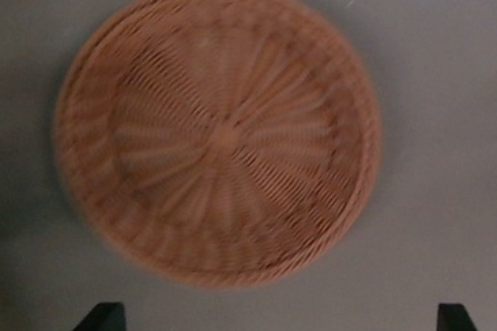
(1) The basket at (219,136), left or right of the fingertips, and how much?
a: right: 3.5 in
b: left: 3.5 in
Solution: b: left: 3.5 in
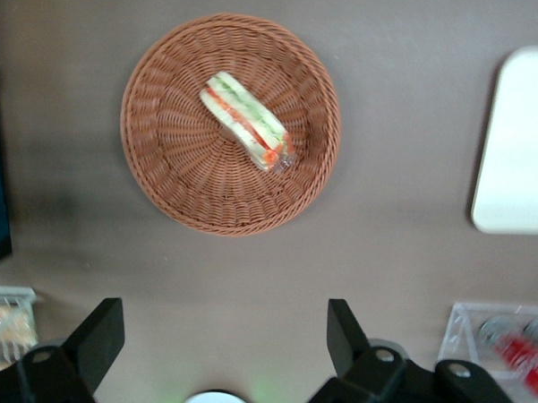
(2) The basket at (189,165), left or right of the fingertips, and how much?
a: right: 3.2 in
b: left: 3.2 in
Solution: b: left: 3.2 in
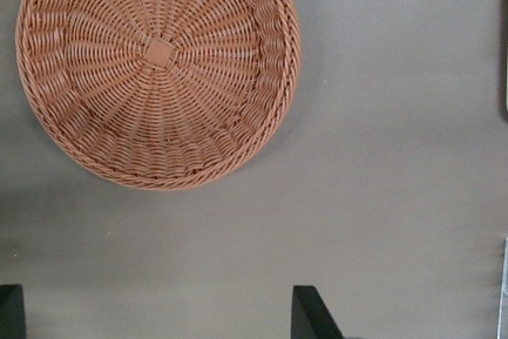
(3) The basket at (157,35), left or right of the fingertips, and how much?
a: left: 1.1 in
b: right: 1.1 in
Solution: a: left: 1.1 in
